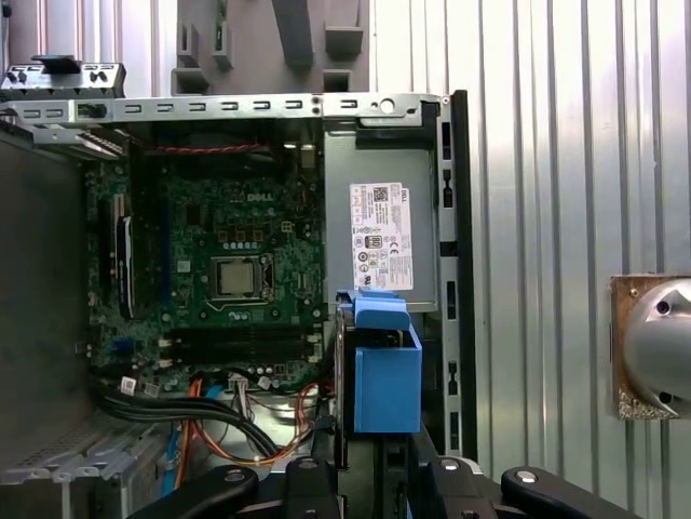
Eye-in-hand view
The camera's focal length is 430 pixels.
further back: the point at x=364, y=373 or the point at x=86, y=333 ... the point at x=86, y=333
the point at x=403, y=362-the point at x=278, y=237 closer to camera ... the point at x=403, y=362
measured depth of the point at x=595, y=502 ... 4 inches
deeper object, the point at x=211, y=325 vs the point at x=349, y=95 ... the point at x=211, y=325
